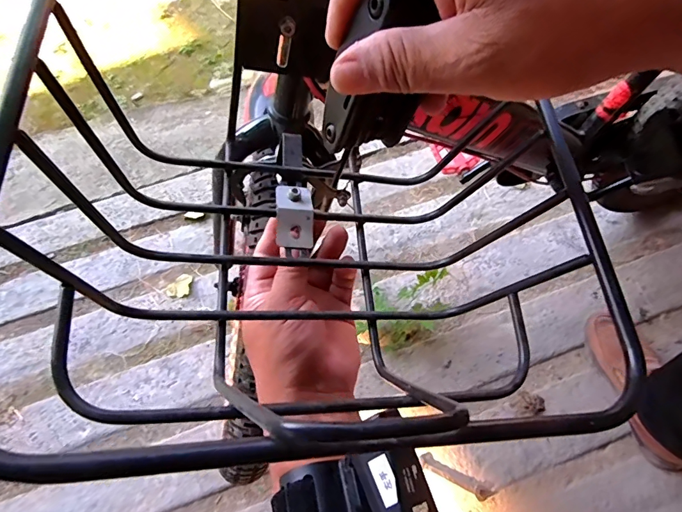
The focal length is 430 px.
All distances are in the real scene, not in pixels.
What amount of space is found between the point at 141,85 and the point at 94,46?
10.60 inches

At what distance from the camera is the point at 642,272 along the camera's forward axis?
0.87 meters

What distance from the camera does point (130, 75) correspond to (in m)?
1.40

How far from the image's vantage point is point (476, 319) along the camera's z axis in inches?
32.94

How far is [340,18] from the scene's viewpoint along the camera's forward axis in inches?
7.70

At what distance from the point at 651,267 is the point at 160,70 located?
4.835ft

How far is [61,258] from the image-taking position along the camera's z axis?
3.234ft

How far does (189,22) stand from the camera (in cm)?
153.8

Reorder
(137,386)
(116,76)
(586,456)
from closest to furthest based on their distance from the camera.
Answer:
(586,456) → (137,386) → (116,76)

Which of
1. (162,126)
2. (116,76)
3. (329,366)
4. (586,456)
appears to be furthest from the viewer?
(116,76)

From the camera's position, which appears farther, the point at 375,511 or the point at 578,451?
the point at 578,451

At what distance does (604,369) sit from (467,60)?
770 millimetres

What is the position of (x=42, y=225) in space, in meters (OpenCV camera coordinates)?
(-0.706, -0.072, 1.021)

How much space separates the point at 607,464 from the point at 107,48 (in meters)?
1.77

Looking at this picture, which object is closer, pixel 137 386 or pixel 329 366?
pixel 329 366

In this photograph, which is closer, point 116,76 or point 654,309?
point 654,309

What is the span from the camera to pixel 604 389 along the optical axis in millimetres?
748

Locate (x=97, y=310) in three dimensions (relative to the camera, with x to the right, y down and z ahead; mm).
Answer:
(-519, 117, 920)

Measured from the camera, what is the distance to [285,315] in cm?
26.7

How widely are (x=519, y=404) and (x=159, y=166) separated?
0.99 metres

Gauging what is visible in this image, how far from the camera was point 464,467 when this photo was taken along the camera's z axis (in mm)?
709

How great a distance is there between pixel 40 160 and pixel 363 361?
710 mm

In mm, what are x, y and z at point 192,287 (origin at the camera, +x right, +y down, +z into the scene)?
(-316, 66, 917)
